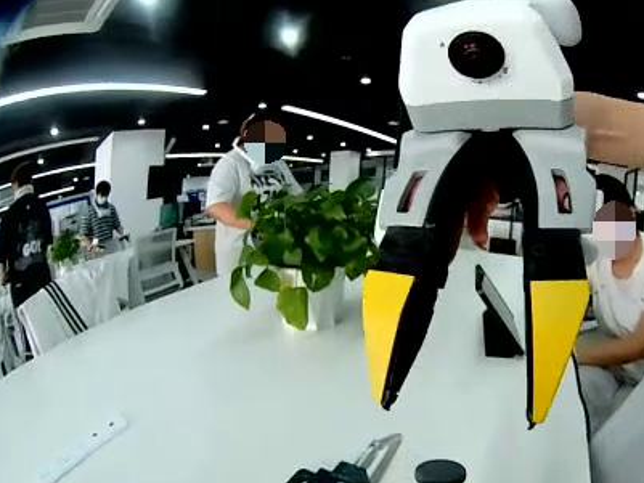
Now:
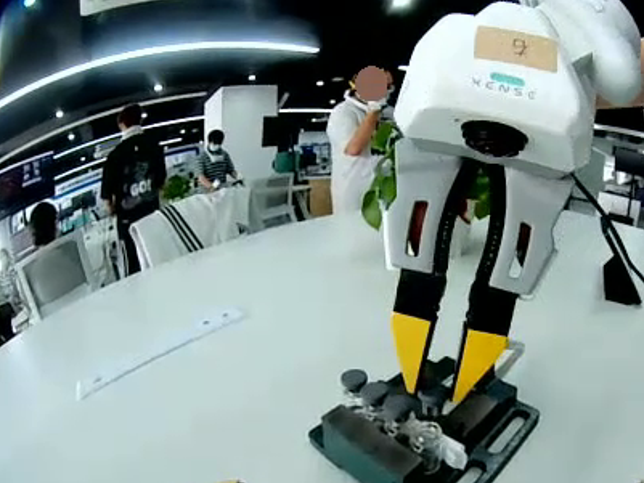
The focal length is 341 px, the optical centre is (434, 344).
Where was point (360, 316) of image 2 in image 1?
[236, 418]
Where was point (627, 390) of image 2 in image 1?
[514, 466]
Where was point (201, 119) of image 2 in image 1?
[92, 167]
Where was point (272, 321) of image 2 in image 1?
[154, 431]
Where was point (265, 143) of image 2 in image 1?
[150, 195]
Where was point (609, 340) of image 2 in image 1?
[492, 408]
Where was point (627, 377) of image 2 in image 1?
[513, 450]
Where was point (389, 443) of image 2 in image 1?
out of view
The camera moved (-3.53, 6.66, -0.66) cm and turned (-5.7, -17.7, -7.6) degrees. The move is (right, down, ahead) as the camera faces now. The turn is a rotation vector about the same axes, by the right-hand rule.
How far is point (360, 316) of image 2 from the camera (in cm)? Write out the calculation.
Match in image 1: (236, 418)
Lens distortion: too large to triangulate
Depth: about 45.7 cm
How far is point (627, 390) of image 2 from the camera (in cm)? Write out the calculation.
Match in image 1: (514, 466)
Lens distortion: too large to triangulate
Depth: about 32.5 cm
